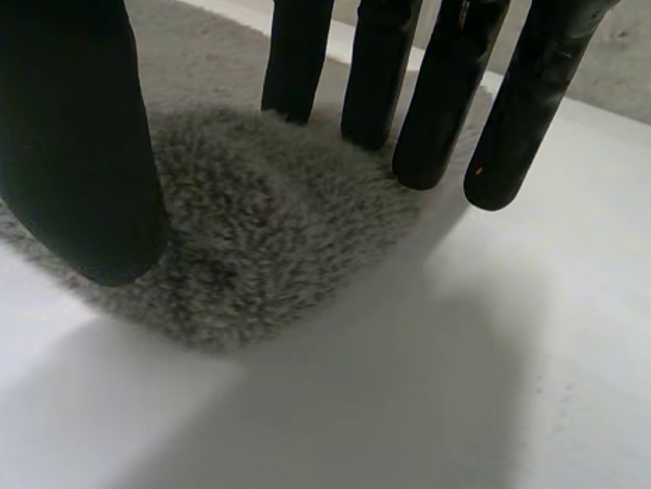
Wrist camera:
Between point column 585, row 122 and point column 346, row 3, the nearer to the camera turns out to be point column 585, row 122.
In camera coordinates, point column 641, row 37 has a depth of 57.8 cm.
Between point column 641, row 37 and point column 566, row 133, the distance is 16.7 cm.
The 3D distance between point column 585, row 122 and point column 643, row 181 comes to 12.2 cm.
